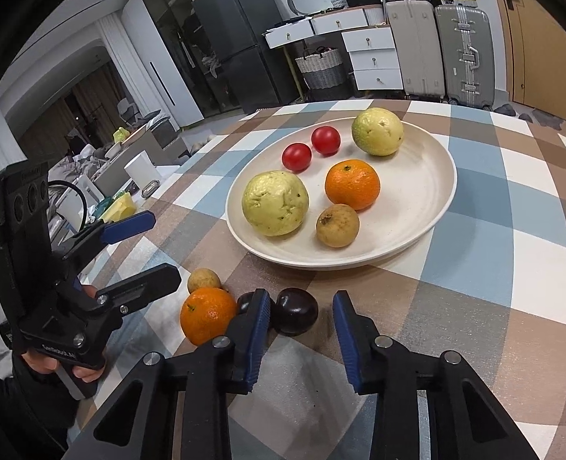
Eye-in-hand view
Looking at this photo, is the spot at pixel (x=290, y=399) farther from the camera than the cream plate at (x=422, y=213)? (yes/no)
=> No.
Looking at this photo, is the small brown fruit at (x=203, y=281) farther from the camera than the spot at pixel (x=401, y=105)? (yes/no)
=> No.
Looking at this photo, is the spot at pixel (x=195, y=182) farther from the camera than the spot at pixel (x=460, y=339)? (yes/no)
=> Yes.
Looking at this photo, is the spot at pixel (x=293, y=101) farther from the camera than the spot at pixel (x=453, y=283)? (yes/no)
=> Yes.
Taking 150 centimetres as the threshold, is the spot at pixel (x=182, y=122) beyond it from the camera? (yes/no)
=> Yes.
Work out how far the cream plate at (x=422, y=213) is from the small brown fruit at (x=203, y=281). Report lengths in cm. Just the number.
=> 17.7
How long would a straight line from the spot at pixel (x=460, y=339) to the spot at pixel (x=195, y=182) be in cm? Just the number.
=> 40.0
